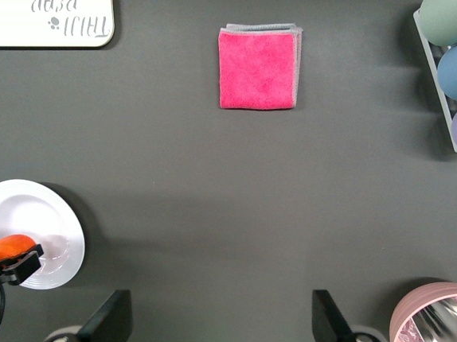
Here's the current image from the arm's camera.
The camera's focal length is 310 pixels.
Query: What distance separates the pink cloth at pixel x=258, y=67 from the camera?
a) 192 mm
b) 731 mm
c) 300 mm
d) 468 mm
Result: d
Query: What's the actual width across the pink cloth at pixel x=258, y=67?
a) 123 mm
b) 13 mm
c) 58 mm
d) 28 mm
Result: a
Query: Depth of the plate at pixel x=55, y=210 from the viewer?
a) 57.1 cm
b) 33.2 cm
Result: a
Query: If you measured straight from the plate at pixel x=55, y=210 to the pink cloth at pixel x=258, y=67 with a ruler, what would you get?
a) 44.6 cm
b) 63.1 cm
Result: a
